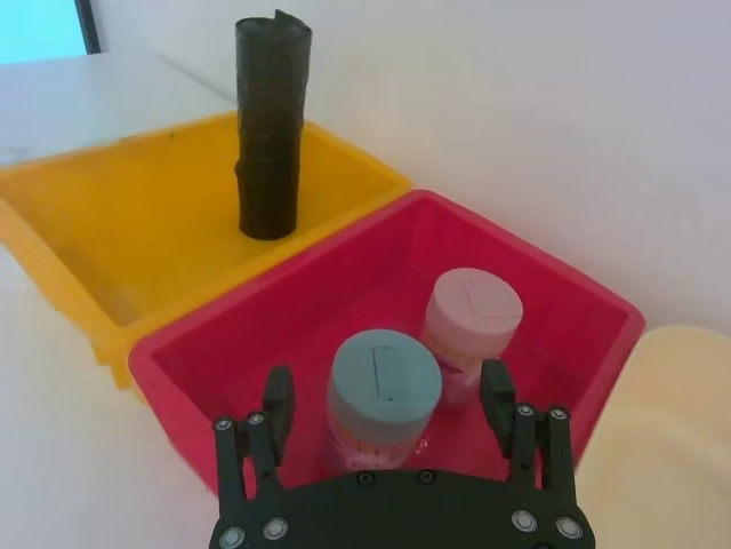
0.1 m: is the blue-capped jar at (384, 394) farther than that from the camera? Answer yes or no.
yes
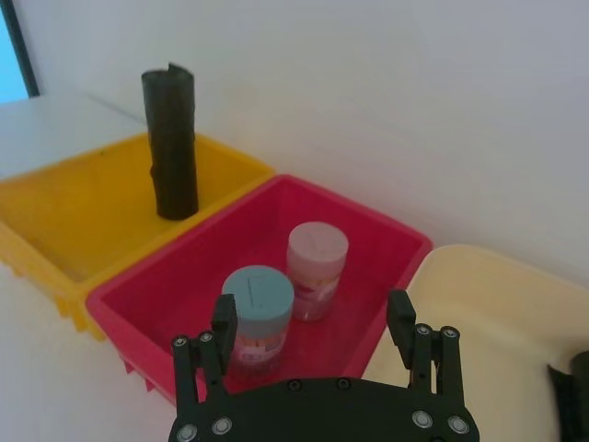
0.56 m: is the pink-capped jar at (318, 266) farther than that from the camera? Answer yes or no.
no
